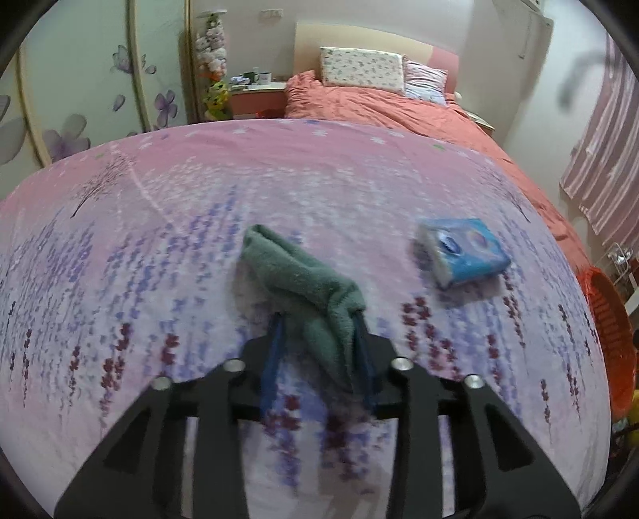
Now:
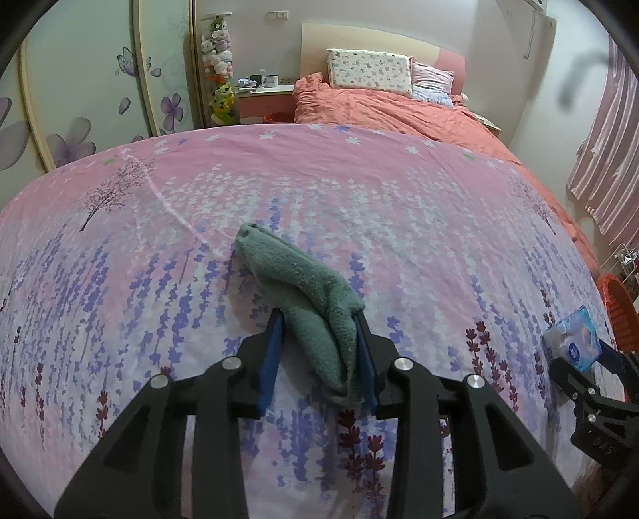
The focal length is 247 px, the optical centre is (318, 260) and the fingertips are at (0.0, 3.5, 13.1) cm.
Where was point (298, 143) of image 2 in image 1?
[264, 136]
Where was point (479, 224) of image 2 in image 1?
[434, 207]
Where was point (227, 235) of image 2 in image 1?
[189, 216]
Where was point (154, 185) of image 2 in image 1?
[136, 176]
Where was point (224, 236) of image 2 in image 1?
[186, 217]
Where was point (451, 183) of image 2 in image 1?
[412, 170]
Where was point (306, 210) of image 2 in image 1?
[260, 194]
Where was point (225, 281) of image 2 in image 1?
[181, 253]
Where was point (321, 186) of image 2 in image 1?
[277, 173]
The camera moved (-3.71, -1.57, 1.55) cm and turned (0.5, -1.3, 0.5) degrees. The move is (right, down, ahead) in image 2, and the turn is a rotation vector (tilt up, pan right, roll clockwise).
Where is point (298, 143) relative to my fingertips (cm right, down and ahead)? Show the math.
Same point in image 1: (264, 136)
Lens distortion: too large to triangulate
Depth by eye ≈ 26.3 cm
Right of the camera ≈ -2.3 cm
Down from the camera ≈ -13.7 cm
Offset = (right, down, depth) - fingertips = (-2.3, -13.7, 26.3) - (0.0, 3.5, 13.1) = (-2.3, -17.2, 13.2) cm
Would the fingertips close on that exact spot? no
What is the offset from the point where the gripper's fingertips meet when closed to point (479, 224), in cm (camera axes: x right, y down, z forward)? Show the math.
Same point in image 1: (434, 207)
Lens distortion: too large to triangulate
Depth by eye ≈ 19.5 cm
Right of the camera ≈ 15.2 cm
Down from the camera ≈ -3.4 cm
Offset = (right, down, depth) - fingertips = (15.2, -3.4, 19.5) - (0.0, 3.5, 13.1) = (15.2, -6.9, 6.4) cm
Would the fingertips close on that exact spot? no
